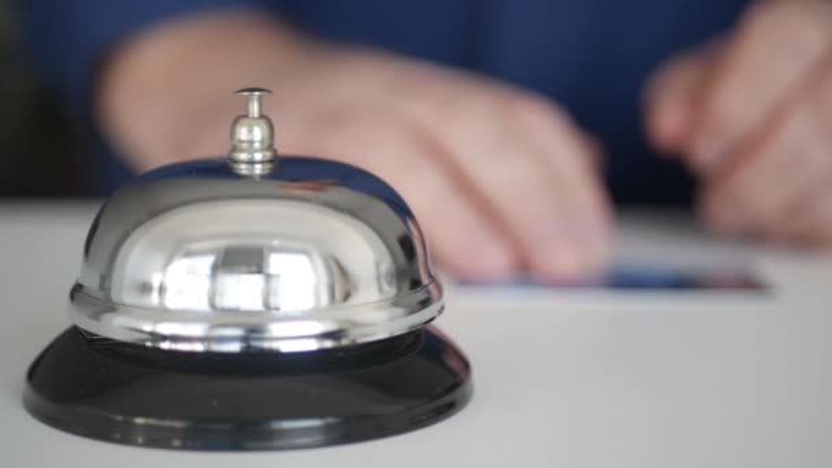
**Question:** how long is the bell's black base actually, not in the image
(in cm)
**Answer:** Looks like 8.6 cm.

**Question:** From the image, estimate how long the blue credit card really is. (in cm)
**Answer:** Maybe 8.1 cm.

**Question:** From the silver bell dome at (253, 253), how far is the blue credit card at (649, 278), in cm?
**Answer:** I get 16.6 cm.

**Question:** Quick one: is the silver bell dome under 20 cm wide?
**Answer:** yes

**Question:** Give the depth of the blue credit card relative to the camera. (in cm)
**Answer:** Roughly 47.6 cm.

**Question:** Need depth of the silver bell dome from the camera. (in cm)
**Answer:** It's roughly 34.0 cm from the lens.

